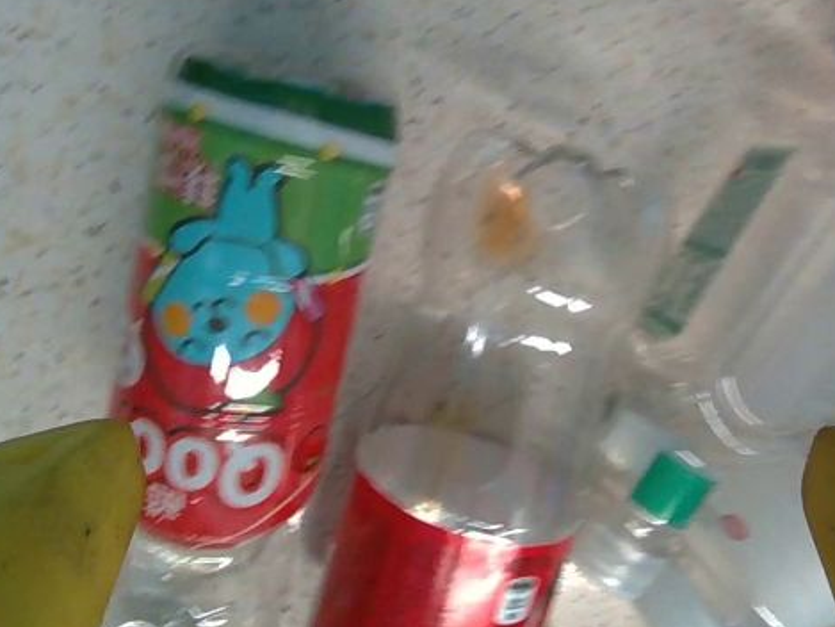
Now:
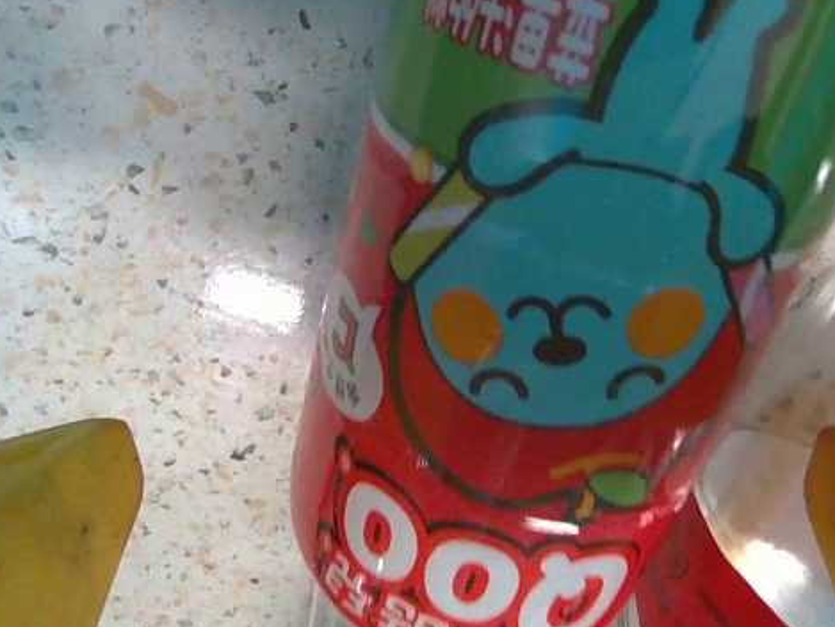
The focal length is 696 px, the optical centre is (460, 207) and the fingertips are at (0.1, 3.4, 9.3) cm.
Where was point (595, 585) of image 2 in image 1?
[263, 463]
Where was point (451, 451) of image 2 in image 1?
[174, 387]
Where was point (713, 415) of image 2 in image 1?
[309, 361]
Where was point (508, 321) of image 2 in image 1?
[193, 314]
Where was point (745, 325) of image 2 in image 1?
[307, 309]
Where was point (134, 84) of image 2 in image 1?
[5, 229]
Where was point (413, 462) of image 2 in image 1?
[158, 399]
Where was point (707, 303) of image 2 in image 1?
[280, 298]
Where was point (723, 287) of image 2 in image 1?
[293, 294]
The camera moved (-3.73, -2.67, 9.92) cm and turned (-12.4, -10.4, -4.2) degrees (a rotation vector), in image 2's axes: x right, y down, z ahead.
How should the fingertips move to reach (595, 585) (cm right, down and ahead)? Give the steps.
Match in image 1: (263, 463)
Lens distortion: small
Without the rotation = (263, 463) rotated by (12.4, 10.4, 4.2) degrees = (390, 287)
Shift in y = 287 - 585 = -298 px
Pixels from centre = 287 - 207 = 80 px
Depth = (focal length × move down - pixels from centre × move ahead) / shift = (696 × (-2.67) - 80 × 9.92) / (-298) = (-1858.32 - 793.6) / (-298) = -2651.92 / (-298) = 8.9 cm
Right of the camera = (x - centre x) × depth / focal length = (595 - 460) × 8.9 / 696 = 1.7 cm
Down from the camera = (y - centre y) × depth / focal length = (585 - 207) × 8.9 / 696 = 4.8 cm
From the fingertips = (right, down, depth) - fingertips = (1.7, 4.8, 8.9) - (0.1, 3.4, 9.3) = (1.6, 1.4, -0.4) cm
Between the fingers? maybe
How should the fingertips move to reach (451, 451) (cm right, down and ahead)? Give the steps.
Match in image 1: (174, 387)
Lens distortion: small
Without the rotation = (174, 387) rotated by (12.4, 10.4, 4.2) degrees = (313, 212)
Shift in y = 212 - 451 = -239 px
Pixels from centre = 212 - 207 = 5 px
Depth = (focal length × move down - pixels from centre × move ahead) / shift = (696 × (-2.67) - 5 × 9.92) / (-239) = (-1858.32 - 49.6) / (-239) = -1907.92 / (-239) = 8.0 cm
Right of the camera = (x - centre x) × depth / focal length = (451 - 460) × 8.0 / 696 = -0.1 cm
Down from the camera = (y - centre y) × depth / focal length = (451 - 207) × 8.0 / 696 = 2.8 cm
From the fingertips = (right, down, depth) - fingertips = (-0.1, 2.8, 8.0) - (0.1, 3.4, 9.3) = (-0.2, -0.6, -1.3) cm
Between the fingers? maybe
